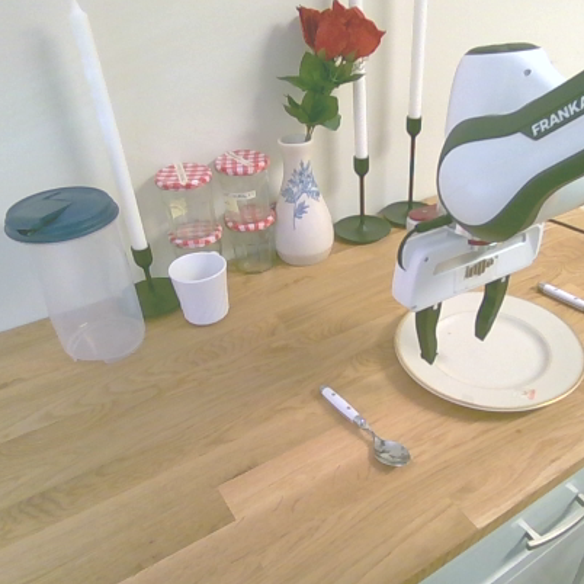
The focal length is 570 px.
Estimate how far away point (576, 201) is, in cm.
46.7
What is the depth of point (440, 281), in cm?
61.0
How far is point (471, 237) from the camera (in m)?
0.58
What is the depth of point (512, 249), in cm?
65.1
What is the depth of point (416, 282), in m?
0.59
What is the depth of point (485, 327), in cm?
72.0
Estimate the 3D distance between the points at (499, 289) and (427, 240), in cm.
15.0
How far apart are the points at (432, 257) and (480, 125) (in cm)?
17.5
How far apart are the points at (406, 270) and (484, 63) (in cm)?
20.3
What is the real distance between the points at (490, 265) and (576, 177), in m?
0.25
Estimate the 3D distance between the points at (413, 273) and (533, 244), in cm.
17.8
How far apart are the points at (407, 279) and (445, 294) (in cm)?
5.9
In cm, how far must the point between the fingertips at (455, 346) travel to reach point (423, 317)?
8.9
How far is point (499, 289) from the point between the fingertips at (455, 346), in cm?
8.9
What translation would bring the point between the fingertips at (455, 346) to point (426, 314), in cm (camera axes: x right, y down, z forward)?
-4.6, -3.9, -7.4
